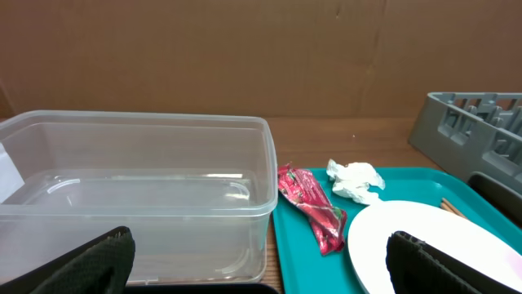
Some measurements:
> Seen from the wrist camera, if a straight sideways move brings the gripper against the small white tissue at 356,175, which side of the small white tissue at 356,175, right or left, stays untouched?
right
> If the image is split into two equal columns numbered 0 and 1 from the left, which holds the small white tissue at 356,175, column 0 or column 1?
column 1
